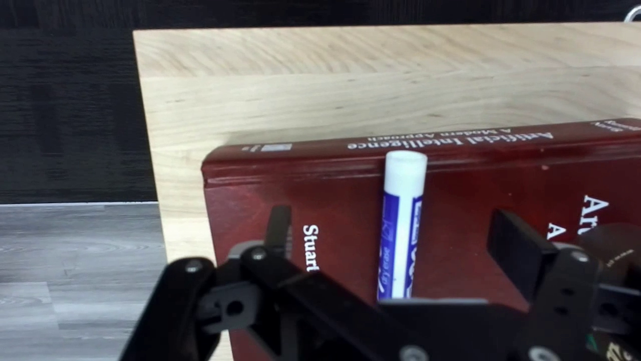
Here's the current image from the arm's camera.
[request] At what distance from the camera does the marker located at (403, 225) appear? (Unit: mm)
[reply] 172 mm
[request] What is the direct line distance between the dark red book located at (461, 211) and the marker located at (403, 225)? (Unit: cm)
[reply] 3.7 cm
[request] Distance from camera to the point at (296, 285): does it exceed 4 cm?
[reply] yep
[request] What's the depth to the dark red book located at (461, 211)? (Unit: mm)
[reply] 188 mm
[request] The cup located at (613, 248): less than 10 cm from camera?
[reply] nope
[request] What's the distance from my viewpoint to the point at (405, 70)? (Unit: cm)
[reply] 20.7 cm
